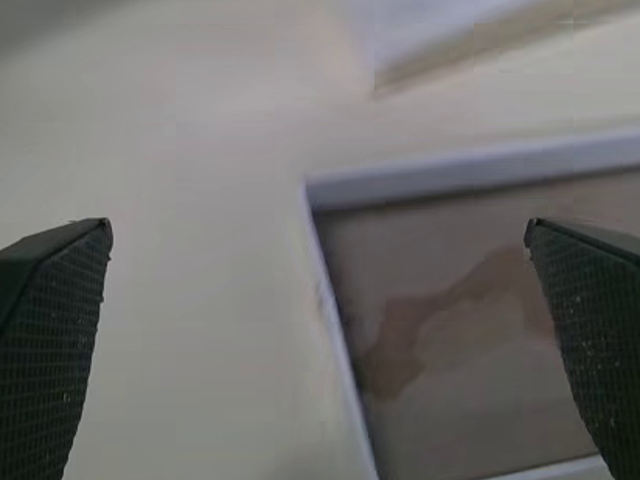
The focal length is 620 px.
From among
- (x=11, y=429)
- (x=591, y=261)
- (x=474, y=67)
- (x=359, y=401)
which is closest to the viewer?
(x=11, y=429)

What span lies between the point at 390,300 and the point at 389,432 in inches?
1.51

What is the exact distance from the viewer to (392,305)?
186mm

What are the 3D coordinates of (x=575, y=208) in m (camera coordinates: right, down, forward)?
(0.085, -0.011, 0.212)

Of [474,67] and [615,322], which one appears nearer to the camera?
[615,322]

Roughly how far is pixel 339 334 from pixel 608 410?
93 mm

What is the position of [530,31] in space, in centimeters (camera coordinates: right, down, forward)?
(8.7, -8.6, 25.5)

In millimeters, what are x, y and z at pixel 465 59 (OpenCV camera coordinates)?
(58, -72, 245)

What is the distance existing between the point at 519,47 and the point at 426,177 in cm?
9.2

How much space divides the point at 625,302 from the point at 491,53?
7.54 inches

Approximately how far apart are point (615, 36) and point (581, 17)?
1.6 centimetres

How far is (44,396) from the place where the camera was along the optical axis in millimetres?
71

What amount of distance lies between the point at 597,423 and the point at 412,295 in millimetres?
101

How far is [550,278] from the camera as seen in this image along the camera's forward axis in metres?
0.102

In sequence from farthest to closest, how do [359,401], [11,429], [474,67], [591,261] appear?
[474,67] > [359,401] > [591,261] > [11,429]

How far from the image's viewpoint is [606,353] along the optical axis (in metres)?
0.084

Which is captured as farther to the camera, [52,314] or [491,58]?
[491,58]

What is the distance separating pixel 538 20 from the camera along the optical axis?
0.255 metres

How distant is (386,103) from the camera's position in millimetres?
233

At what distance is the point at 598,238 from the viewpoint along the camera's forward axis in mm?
89

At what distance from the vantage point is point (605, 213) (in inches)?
8.36

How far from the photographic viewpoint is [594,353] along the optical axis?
0.285 feet
